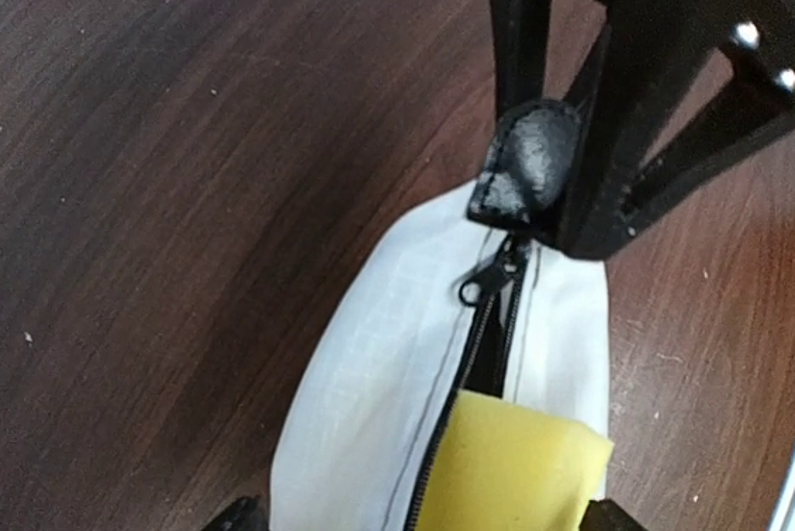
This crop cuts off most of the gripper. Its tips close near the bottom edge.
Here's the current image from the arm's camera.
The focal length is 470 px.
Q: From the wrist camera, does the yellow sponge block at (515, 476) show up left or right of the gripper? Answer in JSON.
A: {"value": "right"}
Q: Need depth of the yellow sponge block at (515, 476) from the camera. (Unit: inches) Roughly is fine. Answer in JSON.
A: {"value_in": 4}
